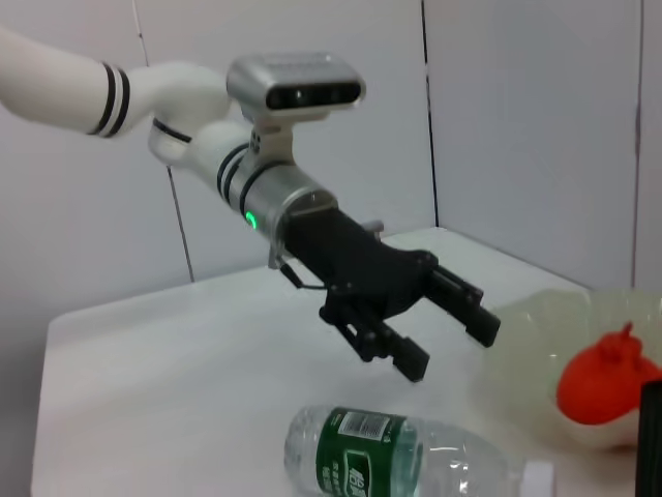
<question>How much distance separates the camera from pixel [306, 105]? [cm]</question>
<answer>Approximately 43.3 cm.</answer>
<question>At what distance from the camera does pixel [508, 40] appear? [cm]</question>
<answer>Approximately 76.9 cm.</answer>
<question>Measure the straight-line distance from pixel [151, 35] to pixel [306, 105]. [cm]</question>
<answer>Approximately 47.3 cm.</answer>
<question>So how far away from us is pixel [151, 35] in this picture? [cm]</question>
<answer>Approximately 81.4 cm.</answer>
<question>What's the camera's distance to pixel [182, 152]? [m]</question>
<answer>Approximately 0.537 m.</answer>
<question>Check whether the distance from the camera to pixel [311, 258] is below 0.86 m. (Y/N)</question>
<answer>Y.</answer>
